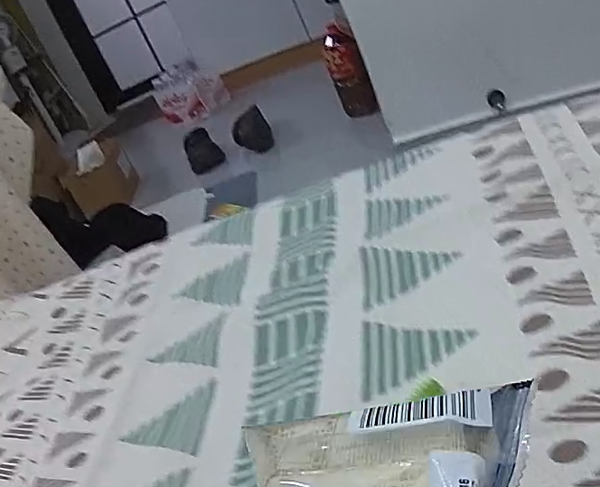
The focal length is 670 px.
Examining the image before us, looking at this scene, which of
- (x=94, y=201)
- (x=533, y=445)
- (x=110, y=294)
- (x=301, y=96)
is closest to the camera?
(x=533, y=445)

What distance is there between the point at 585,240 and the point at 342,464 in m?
0.33

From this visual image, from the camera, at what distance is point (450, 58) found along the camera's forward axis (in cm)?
150.2

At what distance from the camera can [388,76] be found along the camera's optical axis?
5.101 feet

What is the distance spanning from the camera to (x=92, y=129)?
11.122 ft

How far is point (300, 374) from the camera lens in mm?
425

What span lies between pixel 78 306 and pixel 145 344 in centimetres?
16.2

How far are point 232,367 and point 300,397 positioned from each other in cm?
7.6

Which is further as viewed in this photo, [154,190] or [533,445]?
[154,190]

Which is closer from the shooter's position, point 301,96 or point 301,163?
point 301,163

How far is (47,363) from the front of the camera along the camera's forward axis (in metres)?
0.61

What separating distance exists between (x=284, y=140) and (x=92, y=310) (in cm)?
152.2

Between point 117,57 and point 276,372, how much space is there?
3.25 m

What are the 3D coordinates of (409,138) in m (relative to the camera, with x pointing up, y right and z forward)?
(0.262, 0.265, 1.637)

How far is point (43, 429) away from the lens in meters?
0.52

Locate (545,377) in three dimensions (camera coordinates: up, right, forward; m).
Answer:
(-0.069, 0.129, 0.334)

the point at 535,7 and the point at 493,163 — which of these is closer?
the point at 493,163

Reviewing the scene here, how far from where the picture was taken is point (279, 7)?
2.65 meters

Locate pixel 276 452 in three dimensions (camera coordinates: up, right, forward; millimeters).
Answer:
(-43, -5, 135)

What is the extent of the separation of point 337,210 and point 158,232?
4.340 ft

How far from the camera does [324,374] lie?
41.3 centimetres

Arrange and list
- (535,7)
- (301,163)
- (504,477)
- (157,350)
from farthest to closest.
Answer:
(301,163), (535,7), (157,350), (504,477)

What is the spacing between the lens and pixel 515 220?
45.7 cm
